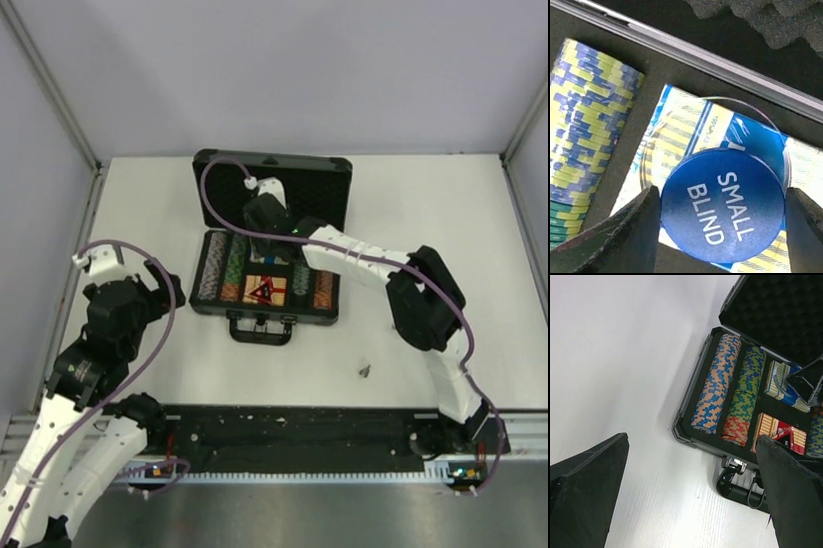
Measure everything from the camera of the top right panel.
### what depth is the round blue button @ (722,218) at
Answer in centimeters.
14.9

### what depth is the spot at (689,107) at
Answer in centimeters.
16.6

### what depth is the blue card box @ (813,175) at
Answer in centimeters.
16.0

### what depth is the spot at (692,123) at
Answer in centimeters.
16.5

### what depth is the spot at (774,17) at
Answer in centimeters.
14.9

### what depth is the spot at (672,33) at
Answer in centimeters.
17.1

